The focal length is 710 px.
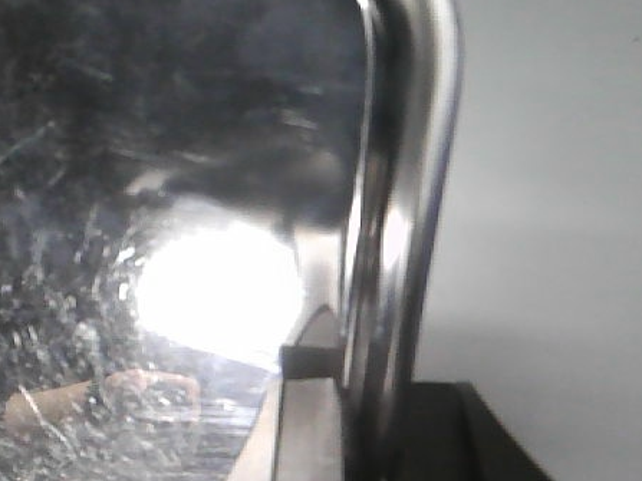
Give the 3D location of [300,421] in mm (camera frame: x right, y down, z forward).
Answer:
(-3, 26, 101)

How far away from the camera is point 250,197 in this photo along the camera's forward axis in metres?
0.175

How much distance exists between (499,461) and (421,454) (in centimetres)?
1.1

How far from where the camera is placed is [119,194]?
0.178 meters

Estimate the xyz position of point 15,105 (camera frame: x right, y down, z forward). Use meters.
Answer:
(-0.070, -0.031, 0.170)

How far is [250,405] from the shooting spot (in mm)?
163

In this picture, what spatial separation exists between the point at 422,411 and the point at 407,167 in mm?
61

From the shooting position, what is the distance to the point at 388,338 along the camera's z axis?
4.52 inches

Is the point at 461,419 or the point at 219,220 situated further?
the point at 219,220

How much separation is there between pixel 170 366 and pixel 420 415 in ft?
0.273

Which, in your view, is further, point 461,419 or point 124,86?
point 124,86

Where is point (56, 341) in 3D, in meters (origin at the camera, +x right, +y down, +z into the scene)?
(-0.060, 0.023, 0.168)

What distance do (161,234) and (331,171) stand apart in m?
0.045

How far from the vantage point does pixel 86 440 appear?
6.48 inches

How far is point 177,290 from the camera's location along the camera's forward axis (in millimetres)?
170

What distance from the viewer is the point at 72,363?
169 mm

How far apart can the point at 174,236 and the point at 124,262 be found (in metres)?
0.013

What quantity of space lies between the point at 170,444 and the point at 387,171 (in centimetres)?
7.8

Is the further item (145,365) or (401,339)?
(145,365)

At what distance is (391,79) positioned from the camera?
147 mm

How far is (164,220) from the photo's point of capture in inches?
6.84
